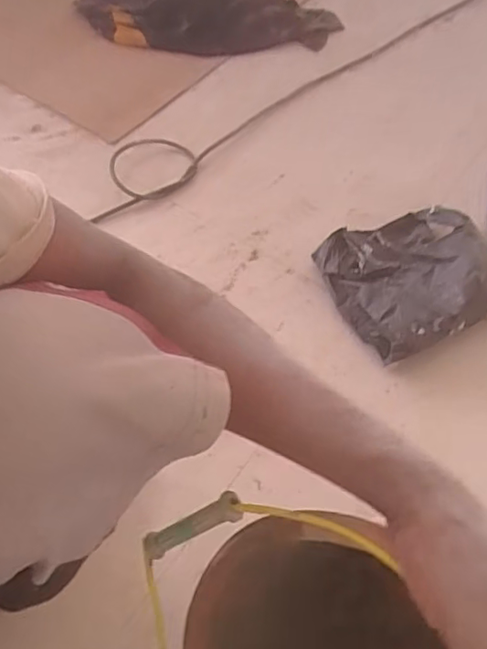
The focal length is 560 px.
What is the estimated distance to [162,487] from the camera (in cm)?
63.1

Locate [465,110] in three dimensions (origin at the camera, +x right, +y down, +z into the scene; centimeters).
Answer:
(40.3, -39.0, 101.1)

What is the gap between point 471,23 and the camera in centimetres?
107.9

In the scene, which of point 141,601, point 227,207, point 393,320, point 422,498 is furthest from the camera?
point 227,207

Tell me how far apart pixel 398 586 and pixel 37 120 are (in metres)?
0.95

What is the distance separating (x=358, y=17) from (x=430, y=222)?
0.54 meters

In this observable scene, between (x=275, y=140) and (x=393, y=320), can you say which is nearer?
(x=393, y=320)

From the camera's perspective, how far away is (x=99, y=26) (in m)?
1.16

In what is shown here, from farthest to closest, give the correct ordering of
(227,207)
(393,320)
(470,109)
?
(470,109) → (227,207) → (393,320)

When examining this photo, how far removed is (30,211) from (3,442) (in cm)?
11.7

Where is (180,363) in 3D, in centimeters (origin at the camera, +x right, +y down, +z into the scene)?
(-3.0, 1.9, 26.9)

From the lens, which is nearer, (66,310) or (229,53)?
(66,310)

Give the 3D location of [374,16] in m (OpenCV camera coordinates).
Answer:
(0.259, -0.610, 1.097)

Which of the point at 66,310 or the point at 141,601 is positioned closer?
the point at 66,310

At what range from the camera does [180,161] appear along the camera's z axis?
93.0 cm

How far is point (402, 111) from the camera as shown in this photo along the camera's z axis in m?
1.00

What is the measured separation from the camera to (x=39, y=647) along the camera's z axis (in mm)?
535

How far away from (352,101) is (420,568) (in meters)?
0.88

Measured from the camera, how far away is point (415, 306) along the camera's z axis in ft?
2.36

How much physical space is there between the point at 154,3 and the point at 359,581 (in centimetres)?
106.2

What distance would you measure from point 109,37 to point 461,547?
3.821 feet

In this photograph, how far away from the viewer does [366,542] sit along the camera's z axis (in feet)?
1.09

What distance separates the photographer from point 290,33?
3.543ft
